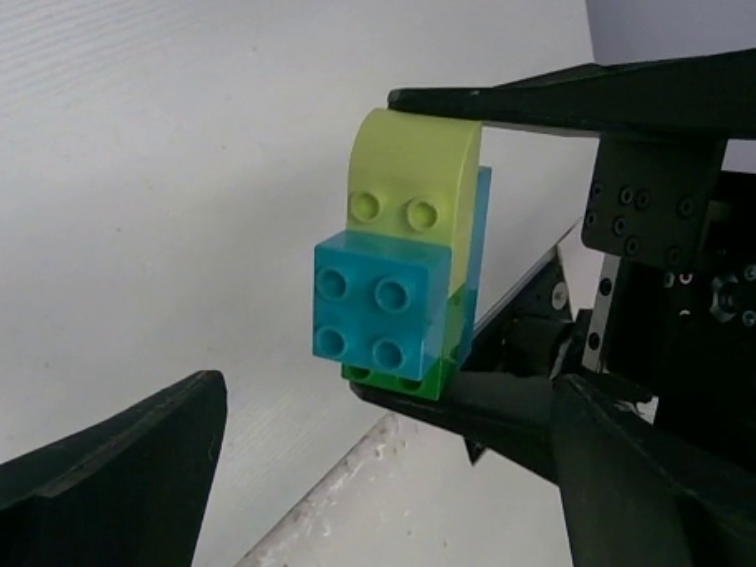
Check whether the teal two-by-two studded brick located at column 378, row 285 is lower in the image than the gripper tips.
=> no
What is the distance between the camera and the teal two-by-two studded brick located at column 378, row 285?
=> ~6.1 inches
